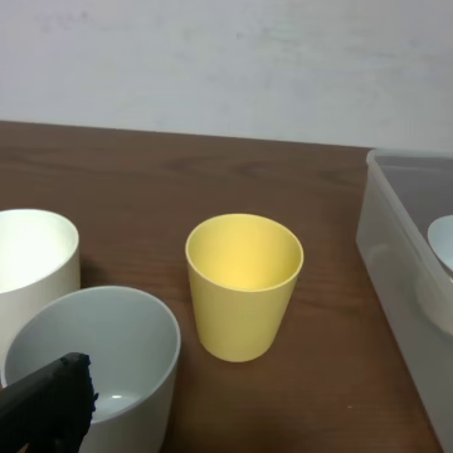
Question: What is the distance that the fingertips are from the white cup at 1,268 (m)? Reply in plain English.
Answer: The white cup at 1,268 lies roughly 0.251 meters from the fingertips.

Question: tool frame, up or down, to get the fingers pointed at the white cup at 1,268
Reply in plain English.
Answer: For pointing at the white cup at 1,268, the required vertical shift in gripper coordinates is down.

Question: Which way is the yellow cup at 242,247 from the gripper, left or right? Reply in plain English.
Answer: To grasp the yellow cup at 242,247, the jaws have to slide left.

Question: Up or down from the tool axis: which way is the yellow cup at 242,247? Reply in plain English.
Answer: In the end effector's frame, the vertical direction toward the yellow cup at 242,247 is down.

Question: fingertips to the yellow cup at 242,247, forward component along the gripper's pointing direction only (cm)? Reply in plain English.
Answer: Projected onto the approach axis, the distance from the fingertips to the yellow cup at 242,247 comes to 19.2 centimeters.

